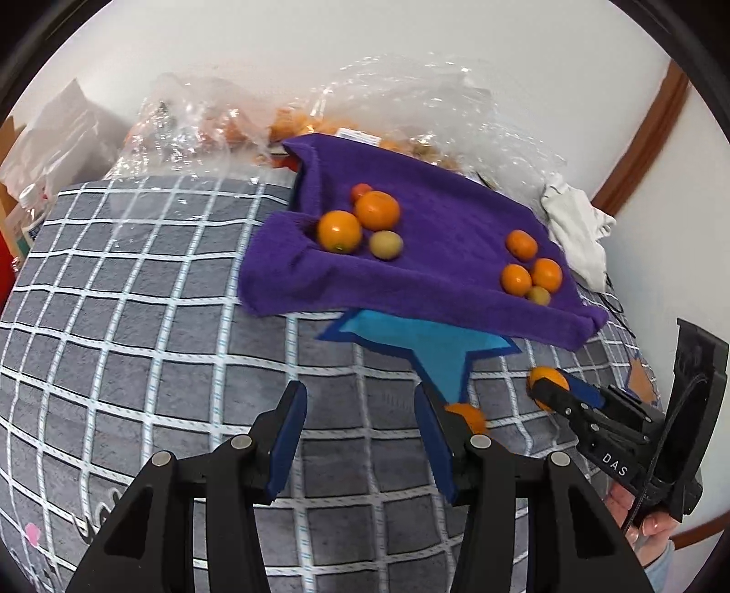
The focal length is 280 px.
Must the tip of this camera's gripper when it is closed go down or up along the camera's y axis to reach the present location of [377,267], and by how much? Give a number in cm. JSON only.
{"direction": "up", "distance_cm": 6.5}

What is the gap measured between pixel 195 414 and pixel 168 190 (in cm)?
20.6

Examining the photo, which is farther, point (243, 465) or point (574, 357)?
point (574, 357)

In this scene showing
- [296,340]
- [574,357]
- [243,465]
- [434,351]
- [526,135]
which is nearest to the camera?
[243,465]

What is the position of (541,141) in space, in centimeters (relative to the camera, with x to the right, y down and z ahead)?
(36.3, -35.3, 39.3)

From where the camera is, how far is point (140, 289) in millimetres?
150

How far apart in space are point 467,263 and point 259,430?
0.24 m

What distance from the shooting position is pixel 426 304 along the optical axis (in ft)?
0.64

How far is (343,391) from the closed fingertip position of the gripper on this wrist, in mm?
32

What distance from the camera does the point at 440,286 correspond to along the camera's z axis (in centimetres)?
18.5

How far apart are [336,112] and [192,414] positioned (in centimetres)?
37.8

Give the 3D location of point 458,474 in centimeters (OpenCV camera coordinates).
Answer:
(2.7, 4.4, 6.6)

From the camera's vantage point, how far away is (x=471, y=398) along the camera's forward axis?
7.21 inches

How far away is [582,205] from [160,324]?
1.874 feet

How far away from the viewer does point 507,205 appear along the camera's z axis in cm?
34.0

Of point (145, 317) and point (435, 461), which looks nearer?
point (435, 461)

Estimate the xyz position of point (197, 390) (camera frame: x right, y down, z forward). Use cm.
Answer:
(-9.0, 4.0, 13.2)

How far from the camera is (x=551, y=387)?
0.553ft

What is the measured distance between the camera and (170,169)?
7.89 inches

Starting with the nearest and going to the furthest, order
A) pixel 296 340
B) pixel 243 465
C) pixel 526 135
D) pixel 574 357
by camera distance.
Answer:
pixel 243 465 → pixel 296 340 → pixel 574 357 → pixel 526 135

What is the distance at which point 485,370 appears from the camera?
0.659ft

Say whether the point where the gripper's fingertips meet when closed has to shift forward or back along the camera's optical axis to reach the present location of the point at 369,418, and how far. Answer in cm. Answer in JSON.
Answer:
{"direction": "forward", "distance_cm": 2.4}

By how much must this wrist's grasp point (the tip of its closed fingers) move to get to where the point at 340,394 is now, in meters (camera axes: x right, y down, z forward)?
(-0.011, 0.010, 0.027)

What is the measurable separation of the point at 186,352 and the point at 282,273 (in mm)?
74

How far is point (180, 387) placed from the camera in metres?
0.13

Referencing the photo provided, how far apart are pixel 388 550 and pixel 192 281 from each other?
0.20m

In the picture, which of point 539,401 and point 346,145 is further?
point 346,145
